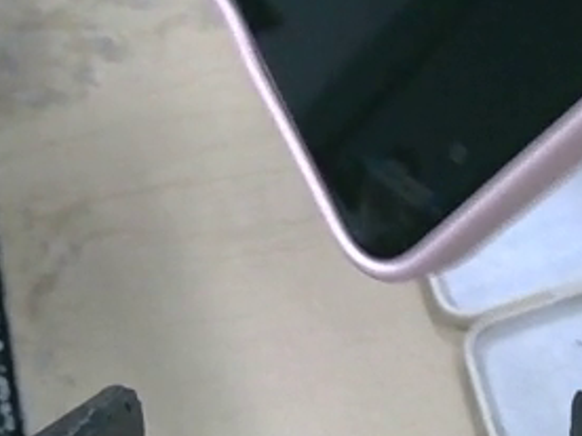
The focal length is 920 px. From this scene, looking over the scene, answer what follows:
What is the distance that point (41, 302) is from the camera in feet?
1.409

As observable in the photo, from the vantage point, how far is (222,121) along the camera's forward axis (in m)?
0.459

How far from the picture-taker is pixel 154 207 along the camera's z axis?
0.441m

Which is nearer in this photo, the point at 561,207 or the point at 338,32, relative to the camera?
the point at 338,32

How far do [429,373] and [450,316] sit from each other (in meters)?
0.024

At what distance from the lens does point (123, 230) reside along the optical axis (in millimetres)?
439

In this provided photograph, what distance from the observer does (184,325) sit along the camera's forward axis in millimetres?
398

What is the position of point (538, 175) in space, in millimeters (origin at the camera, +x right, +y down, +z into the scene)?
(31, -5, 114)

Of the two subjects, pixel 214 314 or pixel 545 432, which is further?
pixel 214 314

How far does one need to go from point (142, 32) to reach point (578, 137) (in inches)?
16.94

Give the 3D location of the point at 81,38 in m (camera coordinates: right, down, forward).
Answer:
(-0.114, -0.097, 0.526)

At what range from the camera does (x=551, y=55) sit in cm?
10.8

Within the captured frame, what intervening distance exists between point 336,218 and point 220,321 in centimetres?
25.6

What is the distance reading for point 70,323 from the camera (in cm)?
41.7

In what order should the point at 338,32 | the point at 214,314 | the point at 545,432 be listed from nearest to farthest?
the point at 338,32, the point at 545,432, the point at 214,314

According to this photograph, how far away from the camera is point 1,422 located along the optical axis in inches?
15.49

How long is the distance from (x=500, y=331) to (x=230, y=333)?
11.4cm

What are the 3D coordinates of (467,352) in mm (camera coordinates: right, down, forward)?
(68, 52, 344)

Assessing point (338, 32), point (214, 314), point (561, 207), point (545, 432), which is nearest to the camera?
point (338, 32)

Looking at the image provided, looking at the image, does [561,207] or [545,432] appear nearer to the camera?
[545,432]

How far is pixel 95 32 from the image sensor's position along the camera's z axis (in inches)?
20.68

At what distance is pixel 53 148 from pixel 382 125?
0.377 meters

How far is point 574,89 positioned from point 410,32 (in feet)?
0.092
